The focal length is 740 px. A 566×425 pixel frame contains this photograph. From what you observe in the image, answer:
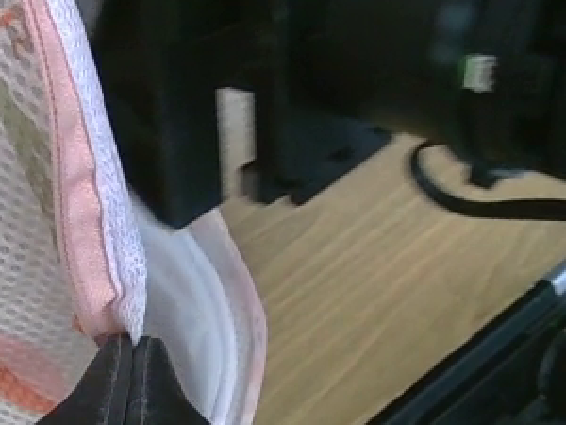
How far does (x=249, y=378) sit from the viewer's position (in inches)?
9.16

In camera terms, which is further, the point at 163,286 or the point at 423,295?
the point at 423,295

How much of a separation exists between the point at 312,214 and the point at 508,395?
16.3 cm

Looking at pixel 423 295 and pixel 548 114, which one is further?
pixel 423 295

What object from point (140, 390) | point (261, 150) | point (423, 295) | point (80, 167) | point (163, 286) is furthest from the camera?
point (423, 295)

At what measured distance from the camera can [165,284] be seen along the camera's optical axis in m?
0.206

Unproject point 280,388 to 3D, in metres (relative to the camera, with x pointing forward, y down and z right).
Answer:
(0.339, 0.081, -0.002)

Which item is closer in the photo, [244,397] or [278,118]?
[278,118]

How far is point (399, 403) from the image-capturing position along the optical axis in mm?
382

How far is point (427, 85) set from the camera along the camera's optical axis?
157 millimetres

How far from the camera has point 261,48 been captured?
0.553 feet

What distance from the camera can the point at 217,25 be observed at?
17.1cm

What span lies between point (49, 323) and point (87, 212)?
47 millimetres

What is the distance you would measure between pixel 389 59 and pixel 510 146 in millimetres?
30

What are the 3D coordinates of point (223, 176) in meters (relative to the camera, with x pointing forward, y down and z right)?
(0.200, -0.010, -0.016)

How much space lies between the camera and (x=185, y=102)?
17.9cm

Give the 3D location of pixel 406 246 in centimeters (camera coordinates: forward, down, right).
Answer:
(36.0, 1.6, 5.7)

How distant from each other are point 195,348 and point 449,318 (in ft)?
0.668

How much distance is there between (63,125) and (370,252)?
8.93 inches

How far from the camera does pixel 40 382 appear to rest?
0.587 feet

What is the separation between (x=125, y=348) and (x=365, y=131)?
0.333 ft

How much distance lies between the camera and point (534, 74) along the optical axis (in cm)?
14.3

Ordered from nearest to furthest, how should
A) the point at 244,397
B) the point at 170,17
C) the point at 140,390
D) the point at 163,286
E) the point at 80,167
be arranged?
the point at 140,390
the point at 80,167
the point at 170,17
the point at 163,286
the point at 244,397
